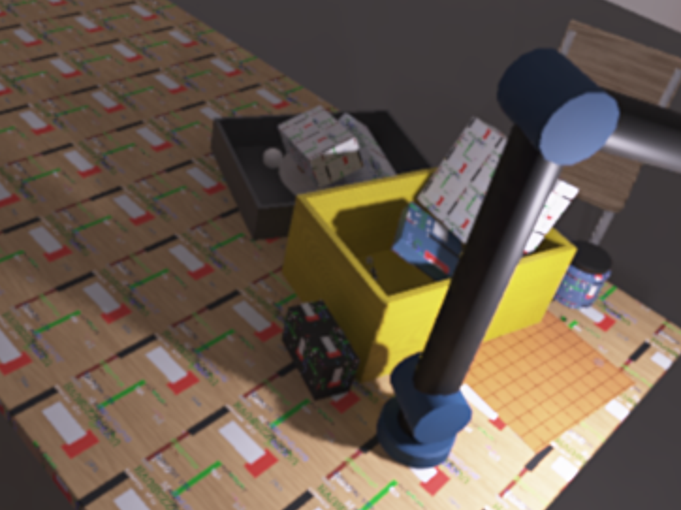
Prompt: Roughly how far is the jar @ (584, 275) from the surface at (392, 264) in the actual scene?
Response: 0.332 metres

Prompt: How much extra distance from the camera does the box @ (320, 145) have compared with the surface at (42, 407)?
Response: 0.377 metres

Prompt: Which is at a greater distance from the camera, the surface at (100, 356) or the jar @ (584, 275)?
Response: the jar @ (584, 275)

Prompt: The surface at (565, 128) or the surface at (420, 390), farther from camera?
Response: the surface at (420, 390)

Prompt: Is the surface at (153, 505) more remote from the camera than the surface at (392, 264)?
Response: no

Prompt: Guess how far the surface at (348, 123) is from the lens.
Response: 1.564 metres

